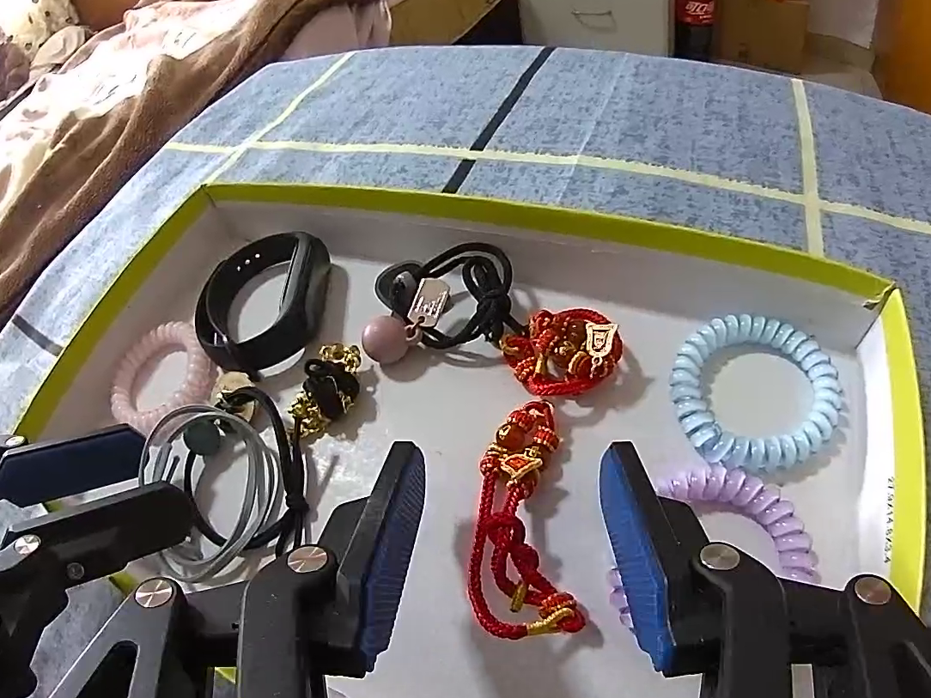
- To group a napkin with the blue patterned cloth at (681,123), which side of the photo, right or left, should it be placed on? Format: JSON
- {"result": "right"}
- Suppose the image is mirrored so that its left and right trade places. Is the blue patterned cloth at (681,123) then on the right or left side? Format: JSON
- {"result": "left"}
